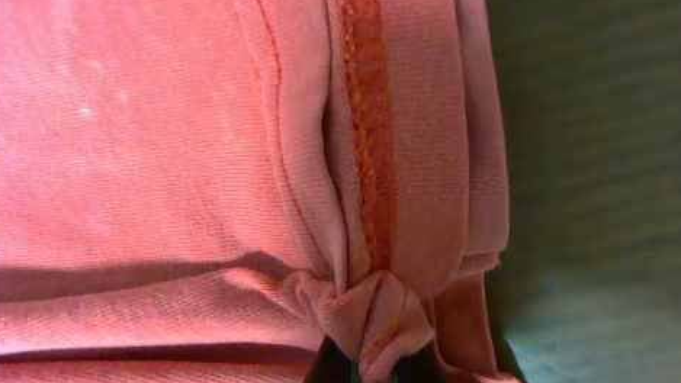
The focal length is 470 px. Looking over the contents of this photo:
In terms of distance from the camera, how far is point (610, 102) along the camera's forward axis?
8.6 cm

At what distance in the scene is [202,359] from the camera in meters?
0.102

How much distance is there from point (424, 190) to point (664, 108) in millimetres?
49

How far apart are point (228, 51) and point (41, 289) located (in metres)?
0.069

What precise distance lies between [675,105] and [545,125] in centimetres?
2.4

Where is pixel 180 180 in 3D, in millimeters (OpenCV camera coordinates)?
(-31, -2, 95)

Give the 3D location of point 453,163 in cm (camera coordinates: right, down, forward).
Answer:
(2.0, -0.5, 8.0)

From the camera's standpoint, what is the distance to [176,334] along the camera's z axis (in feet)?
0.325

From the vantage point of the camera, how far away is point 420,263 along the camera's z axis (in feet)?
0.271

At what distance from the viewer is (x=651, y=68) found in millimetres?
83

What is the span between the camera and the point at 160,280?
0.332ft

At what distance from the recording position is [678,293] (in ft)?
0.293

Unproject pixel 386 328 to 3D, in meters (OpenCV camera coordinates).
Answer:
(0.008, 0.022, 0.077)

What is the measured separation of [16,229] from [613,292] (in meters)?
0.126

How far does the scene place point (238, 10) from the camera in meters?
0.084

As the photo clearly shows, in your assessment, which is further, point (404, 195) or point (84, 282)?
point (84, 282)

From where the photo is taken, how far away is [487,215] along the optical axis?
0.083 metres

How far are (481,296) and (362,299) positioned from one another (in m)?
0.025

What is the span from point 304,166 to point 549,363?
6.6 centimetres
